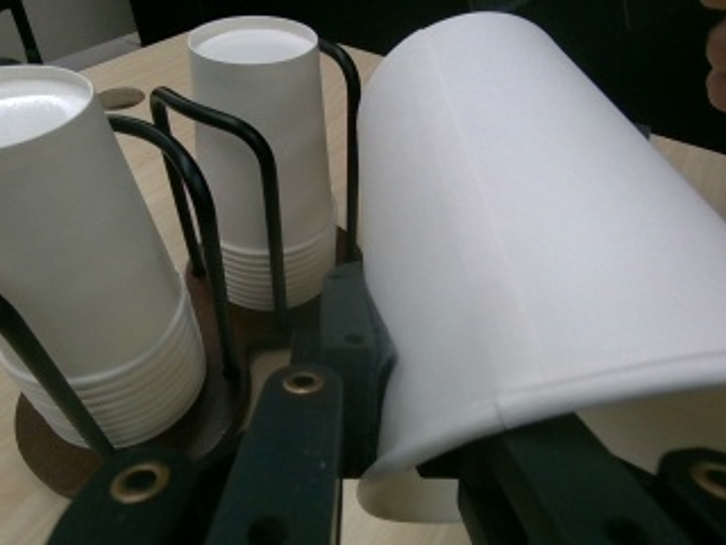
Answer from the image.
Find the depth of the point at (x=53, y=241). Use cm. 13.7
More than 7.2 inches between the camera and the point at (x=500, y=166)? No.
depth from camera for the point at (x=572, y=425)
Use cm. 6.3
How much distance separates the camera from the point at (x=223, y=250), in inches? 9.5
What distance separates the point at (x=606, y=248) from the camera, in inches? 2.7
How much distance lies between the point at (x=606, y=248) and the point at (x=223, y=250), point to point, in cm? 20.1
